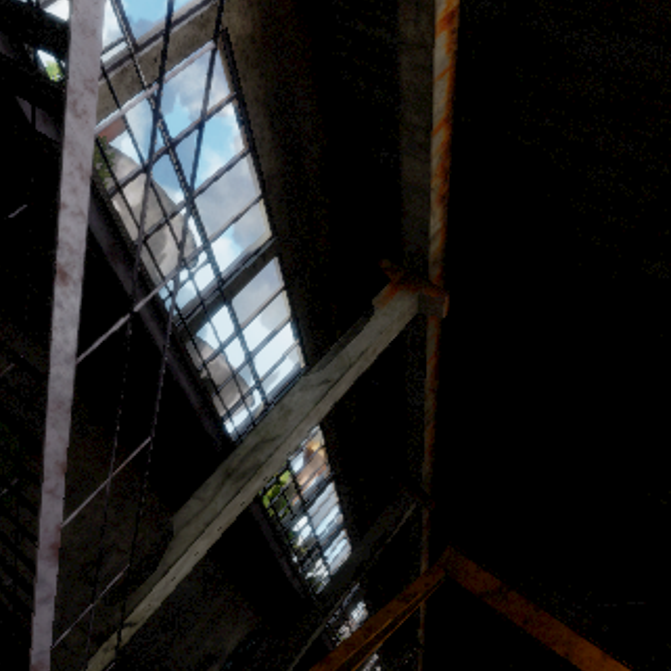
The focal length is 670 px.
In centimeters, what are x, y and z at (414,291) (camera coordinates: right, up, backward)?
(119, 62, -1005)

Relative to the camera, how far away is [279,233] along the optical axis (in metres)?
11.8

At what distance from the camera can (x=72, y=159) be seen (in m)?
2.58

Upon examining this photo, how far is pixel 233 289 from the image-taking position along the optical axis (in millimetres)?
11491

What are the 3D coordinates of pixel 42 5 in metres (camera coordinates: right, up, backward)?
(-2.90, 3.24, -6.95)

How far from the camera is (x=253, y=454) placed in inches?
342

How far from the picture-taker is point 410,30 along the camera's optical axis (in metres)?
7.24

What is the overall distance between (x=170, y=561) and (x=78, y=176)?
6.37m

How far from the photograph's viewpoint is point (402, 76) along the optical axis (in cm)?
774

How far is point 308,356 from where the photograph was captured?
14.8 m

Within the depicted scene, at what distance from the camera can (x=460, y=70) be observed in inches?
371

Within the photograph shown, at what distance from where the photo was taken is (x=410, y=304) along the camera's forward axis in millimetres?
10014

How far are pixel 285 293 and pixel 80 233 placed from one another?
10351 mm

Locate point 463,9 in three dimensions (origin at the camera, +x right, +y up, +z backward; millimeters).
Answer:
(1612, 4061, -8777)
